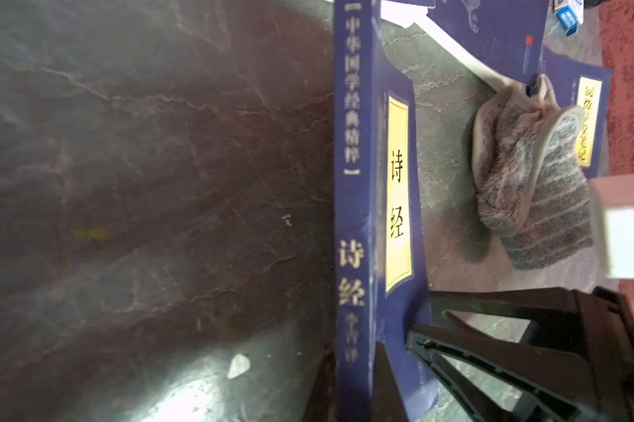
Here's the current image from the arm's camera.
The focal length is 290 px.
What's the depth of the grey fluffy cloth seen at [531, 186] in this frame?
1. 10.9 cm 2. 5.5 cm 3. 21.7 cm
3
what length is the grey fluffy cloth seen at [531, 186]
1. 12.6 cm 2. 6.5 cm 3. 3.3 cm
1
